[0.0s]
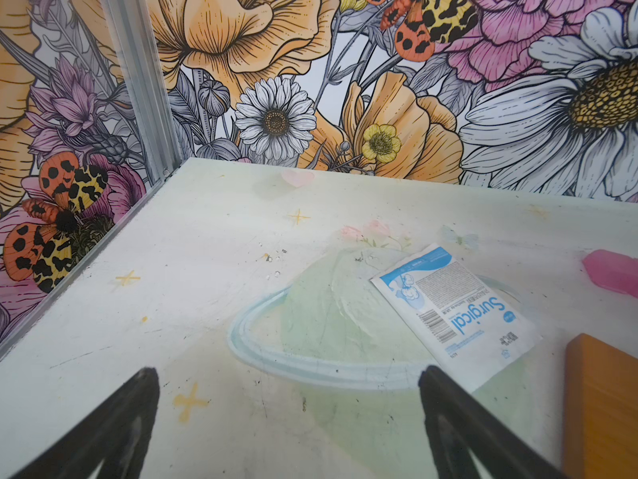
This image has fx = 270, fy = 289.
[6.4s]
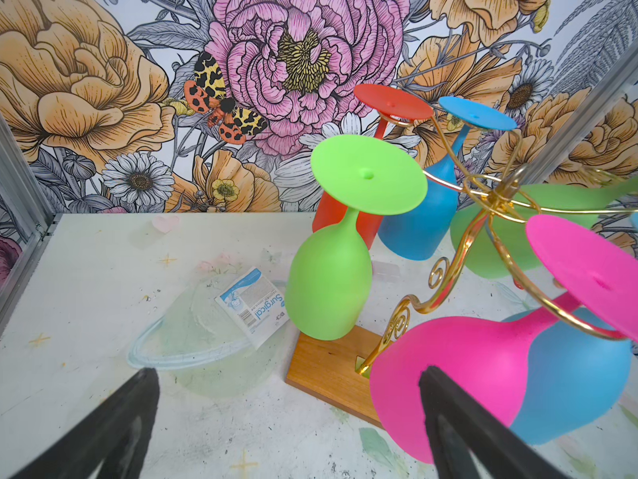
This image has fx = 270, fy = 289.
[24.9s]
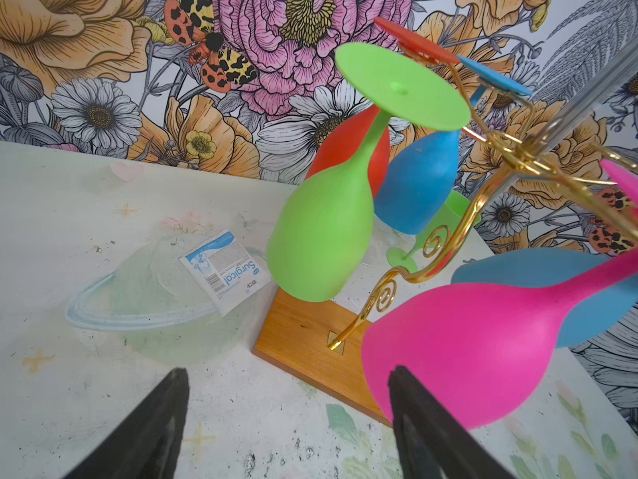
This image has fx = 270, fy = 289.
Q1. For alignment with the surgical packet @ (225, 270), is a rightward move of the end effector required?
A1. No.

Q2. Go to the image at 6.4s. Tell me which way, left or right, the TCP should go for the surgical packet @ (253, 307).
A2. The answer is left.

